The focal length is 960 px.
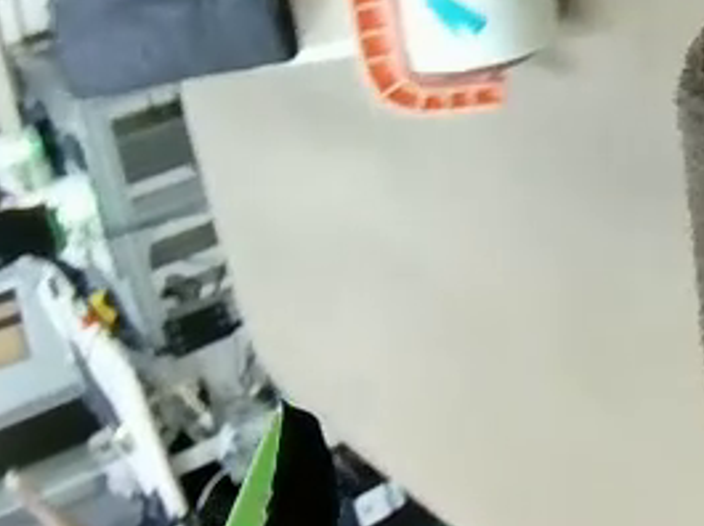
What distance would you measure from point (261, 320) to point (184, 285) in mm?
1387

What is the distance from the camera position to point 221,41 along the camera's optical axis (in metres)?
0.32

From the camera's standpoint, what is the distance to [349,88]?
49.2 cm

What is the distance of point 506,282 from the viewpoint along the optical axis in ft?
1.40

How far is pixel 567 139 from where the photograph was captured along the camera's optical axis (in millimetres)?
348

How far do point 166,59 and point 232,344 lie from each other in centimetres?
202.9

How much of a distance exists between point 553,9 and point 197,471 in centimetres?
212.9

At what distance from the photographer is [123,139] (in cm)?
211.2

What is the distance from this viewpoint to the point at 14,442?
210.55 inches

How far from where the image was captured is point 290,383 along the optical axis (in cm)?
77.3

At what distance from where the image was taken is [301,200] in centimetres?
60.4

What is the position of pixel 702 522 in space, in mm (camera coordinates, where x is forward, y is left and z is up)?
(365, -136, -108)

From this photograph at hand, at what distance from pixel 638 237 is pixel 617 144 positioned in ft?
0.12

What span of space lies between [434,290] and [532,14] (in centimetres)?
21.8

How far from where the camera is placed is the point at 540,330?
0.42 metres

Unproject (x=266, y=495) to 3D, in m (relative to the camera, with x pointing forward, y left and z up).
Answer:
(0.134, 0.013, -0.033)

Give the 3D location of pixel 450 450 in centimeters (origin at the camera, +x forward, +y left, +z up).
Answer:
(55.2, -5.4, -10.8)
